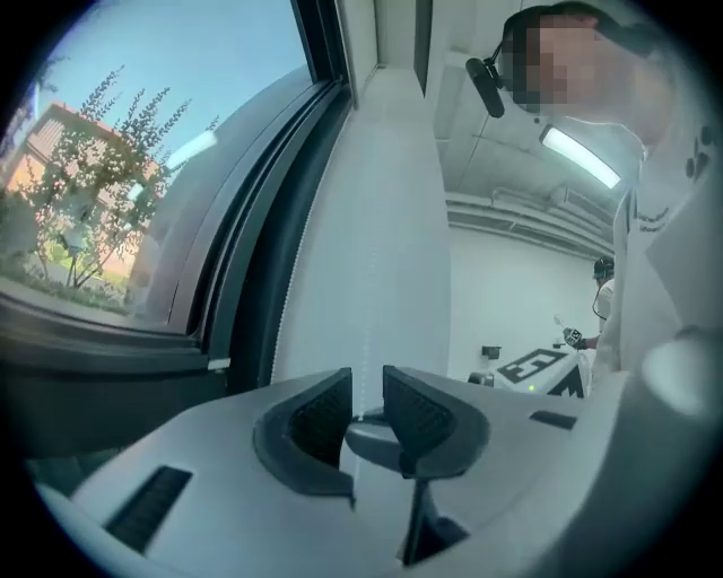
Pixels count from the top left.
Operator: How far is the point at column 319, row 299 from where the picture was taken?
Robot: It's about 0.231 metres away.
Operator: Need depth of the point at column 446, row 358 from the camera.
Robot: About 0.190 metres.
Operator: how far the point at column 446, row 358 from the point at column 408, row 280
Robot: They're about 0.112 metres apart.
